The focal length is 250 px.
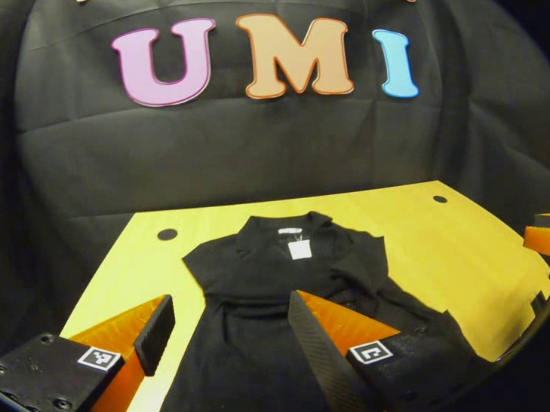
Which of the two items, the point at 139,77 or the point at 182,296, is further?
the point at 139,77

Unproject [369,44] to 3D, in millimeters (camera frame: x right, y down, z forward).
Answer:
(323, -532, 525)

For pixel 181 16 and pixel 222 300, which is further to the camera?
pixel 181 16

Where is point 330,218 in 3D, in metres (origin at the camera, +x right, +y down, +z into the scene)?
(0.122, 0.033, 0.517)

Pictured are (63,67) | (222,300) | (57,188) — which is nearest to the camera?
(222,300)

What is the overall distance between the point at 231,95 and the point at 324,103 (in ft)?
0.87

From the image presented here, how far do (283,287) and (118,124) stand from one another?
0.63 metres

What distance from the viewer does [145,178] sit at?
62.4 centimetres

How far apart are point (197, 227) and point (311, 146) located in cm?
42.3

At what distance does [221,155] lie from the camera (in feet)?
2.14

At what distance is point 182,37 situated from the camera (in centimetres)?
46.0

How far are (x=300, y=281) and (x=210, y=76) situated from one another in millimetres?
594

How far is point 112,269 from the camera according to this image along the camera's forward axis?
1.281ft

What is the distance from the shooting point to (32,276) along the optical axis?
0.43 metres

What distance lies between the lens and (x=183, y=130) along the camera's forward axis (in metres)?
0.59

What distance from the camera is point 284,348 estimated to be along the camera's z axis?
260 millimetres

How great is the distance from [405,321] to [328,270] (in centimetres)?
17.1

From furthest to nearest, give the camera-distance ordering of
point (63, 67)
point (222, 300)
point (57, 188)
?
point (57, 188), point (63, 67), point (222, 300)

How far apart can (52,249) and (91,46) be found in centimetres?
81.3

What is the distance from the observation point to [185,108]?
56.2 centimetres

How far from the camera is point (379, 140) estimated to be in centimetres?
69.7

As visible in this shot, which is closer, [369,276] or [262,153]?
[369,276]

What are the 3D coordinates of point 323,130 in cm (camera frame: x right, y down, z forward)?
(15.2, -24.9, 67.2)
